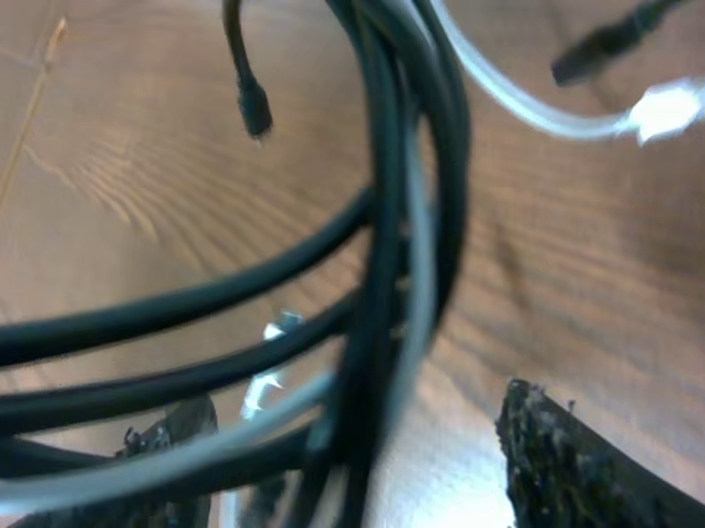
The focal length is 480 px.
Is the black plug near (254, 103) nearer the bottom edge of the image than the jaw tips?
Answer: No.
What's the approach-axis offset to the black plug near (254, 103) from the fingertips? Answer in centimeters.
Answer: Approx. 29.2 cm.
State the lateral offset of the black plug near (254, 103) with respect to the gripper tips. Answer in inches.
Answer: Left: 2.7 in.
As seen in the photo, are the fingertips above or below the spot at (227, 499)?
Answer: Above.
